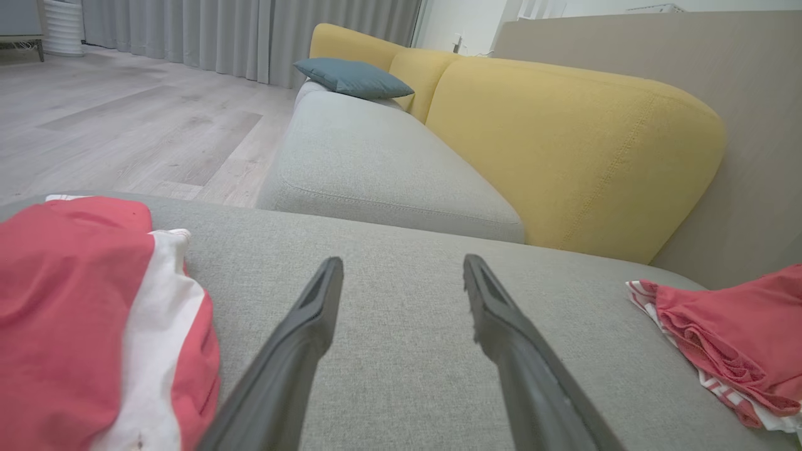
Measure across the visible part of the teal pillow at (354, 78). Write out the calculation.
Real span ≈ 66.0 cm
Edge pixels: (294, 64), (413, 92)
Span in pixels = sqrt((413 - 294)^2 + (92 - 64)^2) = 122 px
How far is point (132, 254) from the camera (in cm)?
17.1
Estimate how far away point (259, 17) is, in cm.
286.6
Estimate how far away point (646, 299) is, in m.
0.37
